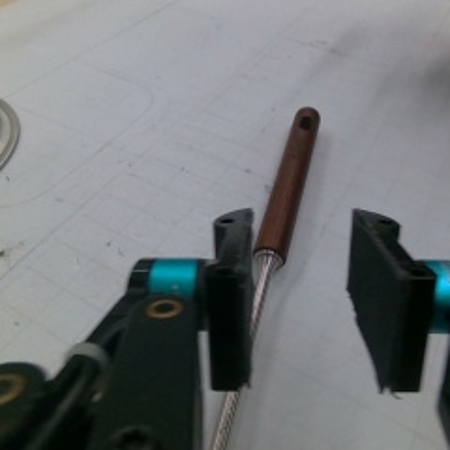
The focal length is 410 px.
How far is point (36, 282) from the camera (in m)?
0.197
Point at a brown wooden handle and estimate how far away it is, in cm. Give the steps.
Position in the image: (287, 192)
Opposite edges: (276, 179), (305, 186)
Apparent size = sqrt((305 - 276)**2 + (186 - 179)**2) = 30 px
True size ~ 1.7 cm
Depth = focal length * true size / apparent size = 410 * 1.7 / 30 = 23.2 cm
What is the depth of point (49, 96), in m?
0.301
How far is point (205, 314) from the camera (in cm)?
8.1
